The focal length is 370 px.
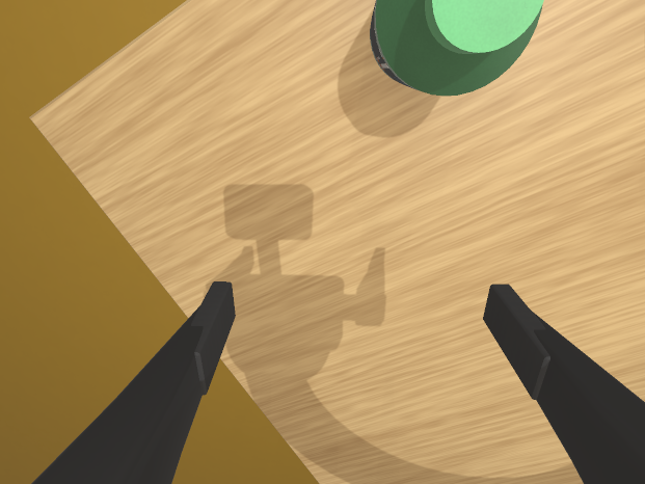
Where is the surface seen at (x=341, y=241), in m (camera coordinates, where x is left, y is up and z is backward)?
(-0.013, 0.000, -0.268)

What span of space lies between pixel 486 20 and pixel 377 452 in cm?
36.8

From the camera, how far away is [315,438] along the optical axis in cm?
35.9

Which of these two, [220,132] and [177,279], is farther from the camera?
[177,279]

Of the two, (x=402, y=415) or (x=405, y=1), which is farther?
(x=402, y=415)

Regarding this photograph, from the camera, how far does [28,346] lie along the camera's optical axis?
1.669 meters

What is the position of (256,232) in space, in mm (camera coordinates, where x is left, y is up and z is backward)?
(49, 7, -271)

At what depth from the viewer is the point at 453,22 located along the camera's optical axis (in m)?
0.105

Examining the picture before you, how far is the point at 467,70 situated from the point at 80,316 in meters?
1.832

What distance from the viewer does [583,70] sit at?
0.209 metres

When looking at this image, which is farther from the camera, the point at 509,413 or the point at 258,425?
the point at 258,425

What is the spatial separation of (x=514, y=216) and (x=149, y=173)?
9.89 inches

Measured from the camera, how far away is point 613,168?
0.756 feet

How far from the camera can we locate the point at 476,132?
8.99 inches

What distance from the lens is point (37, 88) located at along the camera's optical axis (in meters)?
1.176

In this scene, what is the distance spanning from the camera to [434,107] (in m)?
0.224

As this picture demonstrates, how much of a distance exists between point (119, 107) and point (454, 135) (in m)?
0.215

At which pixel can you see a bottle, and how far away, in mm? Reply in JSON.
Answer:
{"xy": [455, 28], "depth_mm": 105}
